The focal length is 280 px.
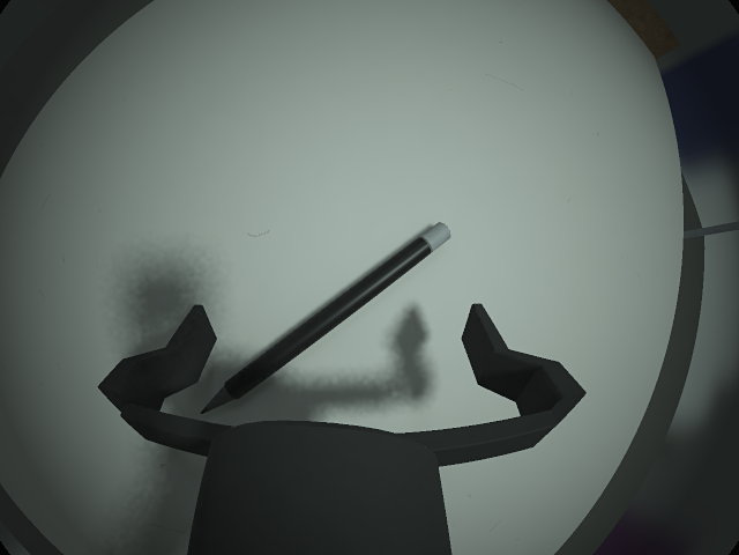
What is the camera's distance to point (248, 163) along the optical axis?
12.2 centimetres

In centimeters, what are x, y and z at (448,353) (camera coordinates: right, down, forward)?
(4.1, 3.9, 13.7)

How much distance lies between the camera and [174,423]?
0.192 ft

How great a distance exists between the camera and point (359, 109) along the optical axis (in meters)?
0.14

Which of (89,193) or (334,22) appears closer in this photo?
(89,193)

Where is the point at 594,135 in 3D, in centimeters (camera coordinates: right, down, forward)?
(21.4, -13.4, 18.4)

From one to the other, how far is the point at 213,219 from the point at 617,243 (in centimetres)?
29.7

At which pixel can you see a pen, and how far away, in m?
[330,317], 0.117 m

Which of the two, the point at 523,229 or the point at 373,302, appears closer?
the point at 373,302

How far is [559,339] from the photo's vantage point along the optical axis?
0.509 ft

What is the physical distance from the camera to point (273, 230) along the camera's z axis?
0.403ft

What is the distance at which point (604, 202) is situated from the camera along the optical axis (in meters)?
0.18

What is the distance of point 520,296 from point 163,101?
24.2cm

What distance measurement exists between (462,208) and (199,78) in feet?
0.57

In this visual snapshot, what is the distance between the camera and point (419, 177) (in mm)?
140

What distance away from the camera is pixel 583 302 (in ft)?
0.53

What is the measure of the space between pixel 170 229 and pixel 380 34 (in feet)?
0.59
